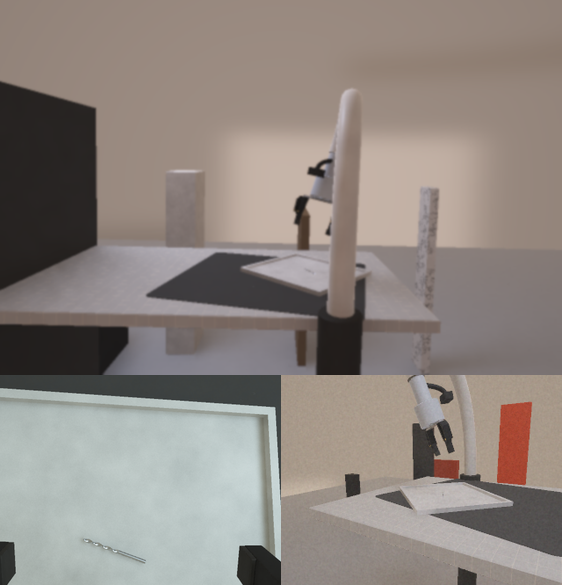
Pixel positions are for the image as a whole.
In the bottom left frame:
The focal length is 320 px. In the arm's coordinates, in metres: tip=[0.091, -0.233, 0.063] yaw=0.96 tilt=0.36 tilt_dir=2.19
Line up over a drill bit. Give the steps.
Drill bit: pixel (117, 551)
Where the gripper would land: (108, 543)
Offset right in the picture ≈ 0.007 m
Offset up in the picture ≈ -0.006 m
Picture right, in the arm's axes = (cos(yaw), sin(yaw)) = (cos(0.96), sin(0.96)) = (0.574, 0.819)
Picture up, in the arm's axes = (-sin(yaw), cos(yaw)) = (-0.819, 0.574)
Move = offset right × picture right + offset up × picture up = 0.007 × (0.574, 0.819) + (-0.006) × (-0.819, 0.574) = (0.009, 0.002) m
Goal = tip + move = (0.091, -0.233) + (0.009, 0.002) = (0.100, -0.231) m
Length of the move = √(0.009² + 0.002²) = 0.009 m
Lined up before the move (within 0.02 m)? 0.009 < 0.02, so yes
